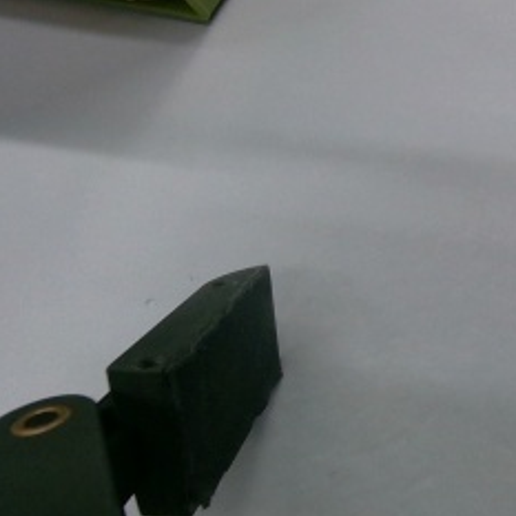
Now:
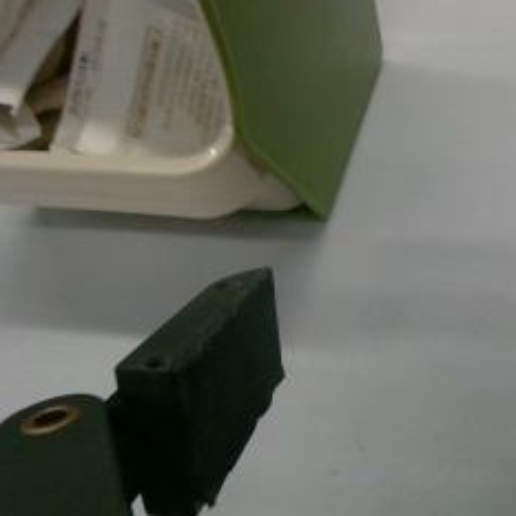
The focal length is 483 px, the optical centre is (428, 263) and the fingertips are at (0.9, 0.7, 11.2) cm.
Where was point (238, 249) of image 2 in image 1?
[99, 46]
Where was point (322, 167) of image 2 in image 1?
out of view
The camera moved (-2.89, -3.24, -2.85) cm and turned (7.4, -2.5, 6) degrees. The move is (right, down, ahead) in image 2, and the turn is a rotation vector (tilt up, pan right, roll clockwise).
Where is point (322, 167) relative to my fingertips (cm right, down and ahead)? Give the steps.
Match in image 1: out of view, so can't triangulate
Estimated depth ≈ 18.2 cm
Right of the camera = (x − centre x) × depth ÷ focal length = (322 − 428) × 18.2 ÷ 483 = -4.0 cm
Down from the camera = (y − centre y) × depth ÷ focal length = (167 − 263) × 18.2 ÷ 483 = -3.6 cm
Offset = (right, down, depth) − fingertips = (-4.0, -3.6, 18.2) − (0.9, 0.7, 11.2) = (-4.9, -4.3, 7.0) cm
Between the fingers? no
